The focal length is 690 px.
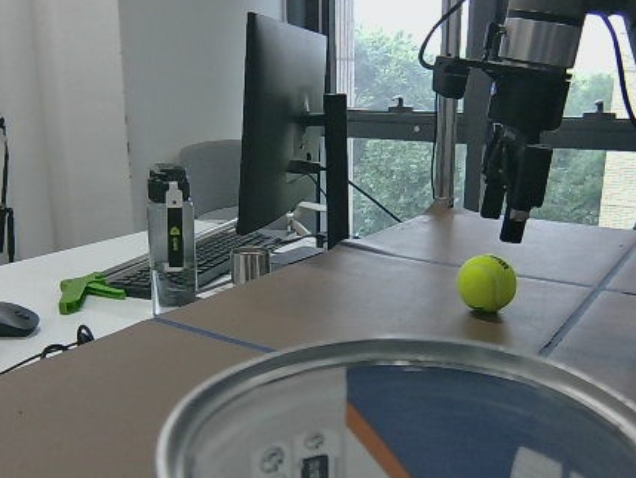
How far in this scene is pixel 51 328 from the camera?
1.03 m

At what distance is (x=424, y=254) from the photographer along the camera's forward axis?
1.05m

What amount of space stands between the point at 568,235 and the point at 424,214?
28.4 cm

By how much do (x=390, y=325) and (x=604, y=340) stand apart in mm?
222

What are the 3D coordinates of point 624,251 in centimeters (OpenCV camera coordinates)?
(48.0, 2.0, 106.8)

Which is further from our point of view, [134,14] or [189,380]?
[134,14]

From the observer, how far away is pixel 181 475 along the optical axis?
6.64 inches

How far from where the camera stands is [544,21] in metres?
0.61

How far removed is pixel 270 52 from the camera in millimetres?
1036

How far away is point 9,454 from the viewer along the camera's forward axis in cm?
49.1

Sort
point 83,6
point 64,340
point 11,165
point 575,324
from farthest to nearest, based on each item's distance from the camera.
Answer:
point 11,165, point 83,6, point 64,340, point 575,324

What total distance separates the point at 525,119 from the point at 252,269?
18.63 inches

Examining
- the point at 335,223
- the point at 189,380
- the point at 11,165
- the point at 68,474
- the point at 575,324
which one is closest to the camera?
the point at 68,474

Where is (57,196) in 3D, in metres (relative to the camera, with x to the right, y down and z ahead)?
(-0.948, -0.152, 2.546)

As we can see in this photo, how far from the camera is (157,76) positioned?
7.940 ft

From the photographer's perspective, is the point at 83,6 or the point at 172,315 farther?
the point at 83,6

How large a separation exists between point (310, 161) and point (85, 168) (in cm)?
138.2

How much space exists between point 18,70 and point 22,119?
6.49 inches

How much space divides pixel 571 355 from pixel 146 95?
2.00m

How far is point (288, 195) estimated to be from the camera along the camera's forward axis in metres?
1.22

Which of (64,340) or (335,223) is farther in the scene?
(335,223)

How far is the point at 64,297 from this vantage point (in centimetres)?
112.3

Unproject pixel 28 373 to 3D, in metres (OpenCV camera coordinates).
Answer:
(-0.262, 0.122, 0.626)
